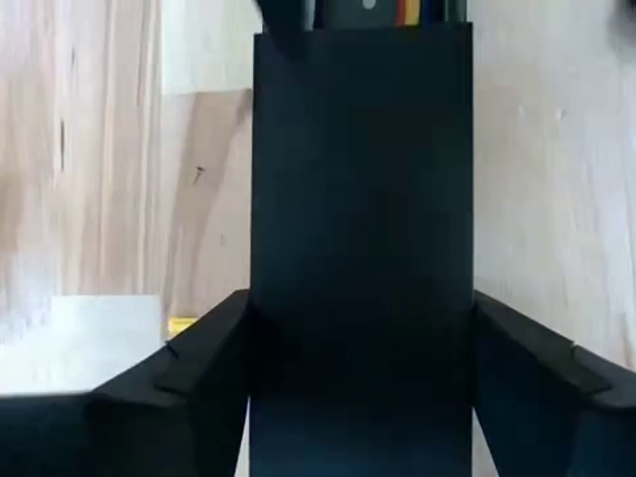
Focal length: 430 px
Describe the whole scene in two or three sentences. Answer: A long, plain black rectangular object fills the middle of the view, with dark gripper parts on both sides of it near the bottom. Behind it is a pale wooden surface with visible grain, and a white patch and a small bit of yellow show at the left. At the top edge, several narrow coloured items can be partly seen just beyond the black object.
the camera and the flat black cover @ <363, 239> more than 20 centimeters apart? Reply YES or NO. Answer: NO
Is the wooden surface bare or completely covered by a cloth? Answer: Bare
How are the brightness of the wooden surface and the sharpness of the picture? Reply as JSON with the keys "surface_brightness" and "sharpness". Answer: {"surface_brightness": "bright", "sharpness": "somewhat blurry"}
